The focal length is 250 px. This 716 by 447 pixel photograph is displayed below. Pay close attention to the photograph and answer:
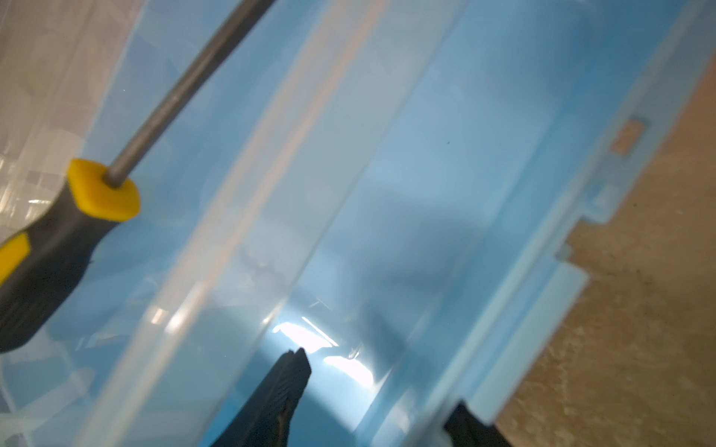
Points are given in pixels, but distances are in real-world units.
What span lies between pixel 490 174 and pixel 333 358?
0.107 metres

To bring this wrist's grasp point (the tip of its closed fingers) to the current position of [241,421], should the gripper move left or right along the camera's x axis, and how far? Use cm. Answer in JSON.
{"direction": "left", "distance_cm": 2.9}

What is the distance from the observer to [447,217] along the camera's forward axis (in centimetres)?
11.4

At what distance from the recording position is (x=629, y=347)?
0.099 metres

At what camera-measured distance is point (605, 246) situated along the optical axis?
10.3 cm

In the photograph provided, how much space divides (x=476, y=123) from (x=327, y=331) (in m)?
0.114

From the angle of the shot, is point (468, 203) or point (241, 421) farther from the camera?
point (468, 203)

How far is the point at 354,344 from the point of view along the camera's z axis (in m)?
0.120

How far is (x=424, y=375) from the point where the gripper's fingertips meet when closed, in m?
0.032

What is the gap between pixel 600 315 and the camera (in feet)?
0.336

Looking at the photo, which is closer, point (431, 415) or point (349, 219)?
point (431, 415)

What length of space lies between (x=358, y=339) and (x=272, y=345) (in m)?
0.047

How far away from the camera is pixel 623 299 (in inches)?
3.96

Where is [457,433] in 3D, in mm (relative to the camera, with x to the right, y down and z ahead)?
(26, 50, 64)

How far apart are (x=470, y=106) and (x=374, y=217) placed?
63mm

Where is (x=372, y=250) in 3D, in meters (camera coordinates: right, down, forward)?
(0.009, 0.013, 0.122)

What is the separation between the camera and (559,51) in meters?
0.101

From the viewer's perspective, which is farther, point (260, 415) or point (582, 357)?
point (582, 357)

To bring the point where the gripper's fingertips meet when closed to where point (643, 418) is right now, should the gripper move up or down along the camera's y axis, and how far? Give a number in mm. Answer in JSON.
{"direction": "down", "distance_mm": 19}

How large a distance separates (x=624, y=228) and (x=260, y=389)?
146mm

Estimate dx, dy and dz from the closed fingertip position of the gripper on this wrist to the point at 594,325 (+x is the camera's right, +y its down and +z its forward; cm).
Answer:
(9.8, -1.1, 0.8)

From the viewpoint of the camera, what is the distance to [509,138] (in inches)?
4.24

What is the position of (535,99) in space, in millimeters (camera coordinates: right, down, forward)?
(76, -48, 105)

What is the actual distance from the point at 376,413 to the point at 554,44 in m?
0.166

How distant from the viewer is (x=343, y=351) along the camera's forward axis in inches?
4.78
